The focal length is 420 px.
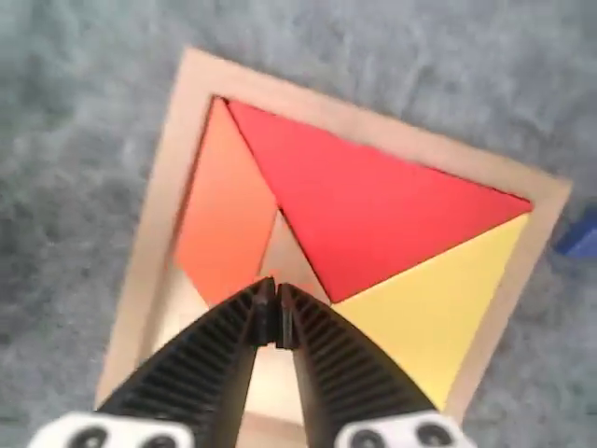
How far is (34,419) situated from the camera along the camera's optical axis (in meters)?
0.149

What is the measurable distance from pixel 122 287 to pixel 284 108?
0.079 meters

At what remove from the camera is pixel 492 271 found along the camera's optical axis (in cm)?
13.2

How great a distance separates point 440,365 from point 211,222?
0.088 metres

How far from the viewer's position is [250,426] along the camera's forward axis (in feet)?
0.473

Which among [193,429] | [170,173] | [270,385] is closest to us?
[193,429]

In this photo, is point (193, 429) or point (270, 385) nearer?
point (193, 429)

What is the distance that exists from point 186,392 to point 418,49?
11.0 centimetres

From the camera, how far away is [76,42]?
0.122m

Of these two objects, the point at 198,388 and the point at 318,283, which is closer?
the point at 198,388

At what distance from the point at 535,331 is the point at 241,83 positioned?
127 mm

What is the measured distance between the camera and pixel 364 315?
0.134 metres

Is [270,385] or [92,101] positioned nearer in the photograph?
[92,101]

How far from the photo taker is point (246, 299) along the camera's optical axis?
0.377 feet

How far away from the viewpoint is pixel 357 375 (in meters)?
0.090

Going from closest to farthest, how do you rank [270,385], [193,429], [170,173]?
[193,429], [170,173], [270,385]

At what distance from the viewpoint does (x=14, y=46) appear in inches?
4.77

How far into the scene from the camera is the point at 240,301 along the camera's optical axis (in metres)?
0.111

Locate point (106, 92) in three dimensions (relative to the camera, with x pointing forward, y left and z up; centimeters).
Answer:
(12.5, 5.9, 3.9)

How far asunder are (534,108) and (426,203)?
0.045m

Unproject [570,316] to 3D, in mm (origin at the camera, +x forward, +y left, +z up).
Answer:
(145, -90, -32)

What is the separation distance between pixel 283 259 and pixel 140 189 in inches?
1.95

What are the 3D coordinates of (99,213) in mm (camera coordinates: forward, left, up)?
(133, 66, 4)
